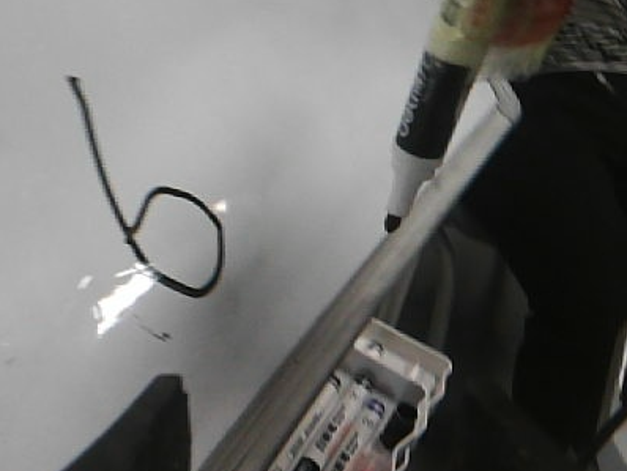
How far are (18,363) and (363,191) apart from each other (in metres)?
0.196

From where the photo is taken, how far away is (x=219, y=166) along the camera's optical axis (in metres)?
0.313

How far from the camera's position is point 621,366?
48.7 cm

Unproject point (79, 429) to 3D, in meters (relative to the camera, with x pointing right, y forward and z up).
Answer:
(-0.070, 0.237, -0.058)

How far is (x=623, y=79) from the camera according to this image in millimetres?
1159

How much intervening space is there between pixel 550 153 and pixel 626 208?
0.416 feet

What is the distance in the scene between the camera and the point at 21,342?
0.232 meters

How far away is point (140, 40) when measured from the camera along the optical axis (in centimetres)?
30.1

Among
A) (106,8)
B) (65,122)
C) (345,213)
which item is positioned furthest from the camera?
(345,213)

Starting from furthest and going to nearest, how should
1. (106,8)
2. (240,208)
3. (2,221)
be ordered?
(240,208)
(106,8)
(2,221)

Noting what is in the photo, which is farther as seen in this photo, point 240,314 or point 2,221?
point 240,314

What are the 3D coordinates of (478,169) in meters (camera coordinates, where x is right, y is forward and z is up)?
(0.099, 0.464, 0.040)

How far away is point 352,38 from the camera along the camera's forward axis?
413 millimetres

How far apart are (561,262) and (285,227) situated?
0.764 m

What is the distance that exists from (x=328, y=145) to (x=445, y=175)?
0.322 feet

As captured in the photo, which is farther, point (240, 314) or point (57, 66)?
point (240, 314)

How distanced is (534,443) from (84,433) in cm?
17.7

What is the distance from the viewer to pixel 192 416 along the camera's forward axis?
26.9 centimetres

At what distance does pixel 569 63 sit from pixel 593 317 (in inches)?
16.14

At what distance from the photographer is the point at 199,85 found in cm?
31.8

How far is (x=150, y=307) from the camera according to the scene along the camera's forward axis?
269 millimetres

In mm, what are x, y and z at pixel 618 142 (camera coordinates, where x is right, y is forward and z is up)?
(433, 1099, 132)

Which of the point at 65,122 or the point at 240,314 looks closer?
the point at 65,122
